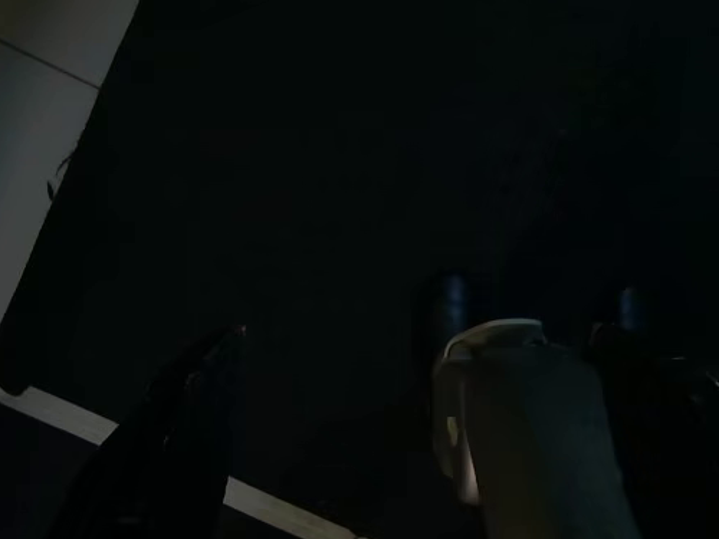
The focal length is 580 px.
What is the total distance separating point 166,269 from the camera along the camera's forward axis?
0.621 metres

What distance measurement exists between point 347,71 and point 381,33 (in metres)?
0.052

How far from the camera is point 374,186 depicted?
0.611 metres

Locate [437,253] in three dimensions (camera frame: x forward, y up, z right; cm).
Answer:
(61.2, 1.6, 8.4)

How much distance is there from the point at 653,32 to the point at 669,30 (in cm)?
1.7

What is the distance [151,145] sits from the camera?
2.024 feet

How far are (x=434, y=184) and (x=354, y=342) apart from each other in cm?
18.8

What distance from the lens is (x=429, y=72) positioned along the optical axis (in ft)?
1.980

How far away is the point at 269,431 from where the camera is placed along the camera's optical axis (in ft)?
2.032

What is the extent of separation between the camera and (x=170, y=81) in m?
0.613

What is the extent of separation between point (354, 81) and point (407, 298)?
0.234 metres

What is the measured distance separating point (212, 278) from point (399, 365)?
0.723ft

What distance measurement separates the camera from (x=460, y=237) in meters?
0.610

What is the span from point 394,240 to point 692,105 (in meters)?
0.350

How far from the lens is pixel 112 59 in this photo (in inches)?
24.30

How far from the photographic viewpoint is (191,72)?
61.1 centimetres

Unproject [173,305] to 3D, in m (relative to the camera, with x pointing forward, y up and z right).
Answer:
(0.622, -0.039, -0.198)

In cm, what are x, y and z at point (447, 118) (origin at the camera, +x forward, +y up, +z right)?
(60.5, 15.8, 9.3)
